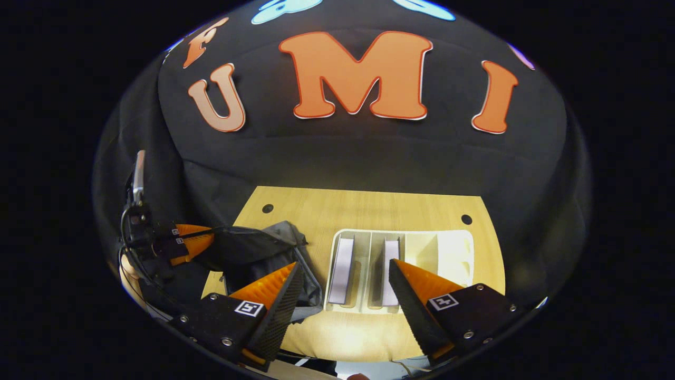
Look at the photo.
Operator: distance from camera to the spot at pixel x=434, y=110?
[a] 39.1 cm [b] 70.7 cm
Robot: [a]
